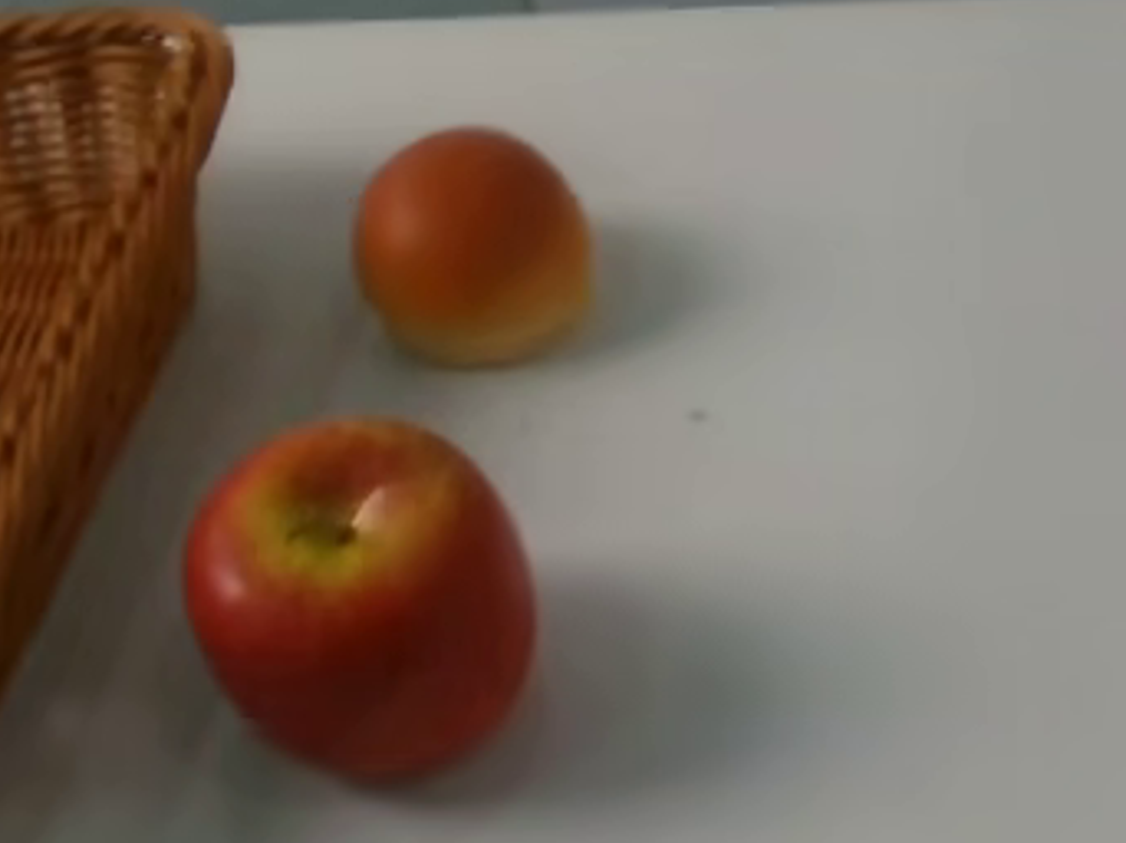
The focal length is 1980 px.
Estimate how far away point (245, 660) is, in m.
0.44
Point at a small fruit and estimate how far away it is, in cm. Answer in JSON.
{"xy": [472, 248], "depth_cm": 54.8}
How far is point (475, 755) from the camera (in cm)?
48.9
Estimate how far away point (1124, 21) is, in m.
0.63
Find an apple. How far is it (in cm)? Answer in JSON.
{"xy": [363, 594], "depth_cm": 43.6}
